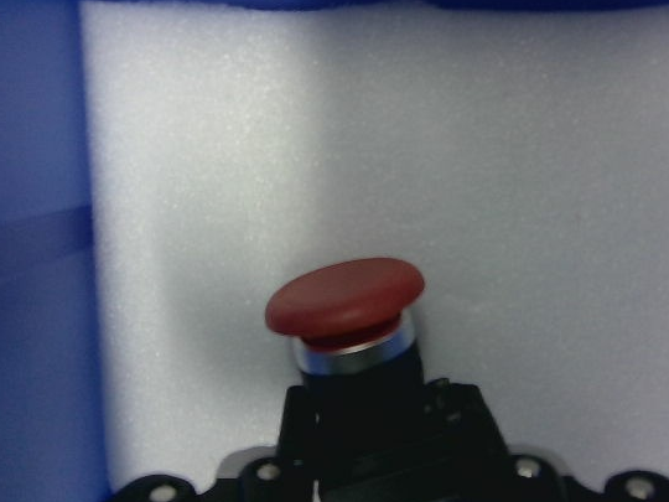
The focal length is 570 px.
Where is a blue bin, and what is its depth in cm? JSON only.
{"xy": [25, 424], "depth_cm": 14.9}
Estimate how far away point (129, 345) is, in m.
0.172
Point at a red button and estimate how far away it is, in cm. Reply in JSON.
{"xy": [338, 303], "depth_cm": 14.9}
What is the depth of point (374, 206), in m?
0.171
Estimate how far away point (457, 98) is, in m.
0.165
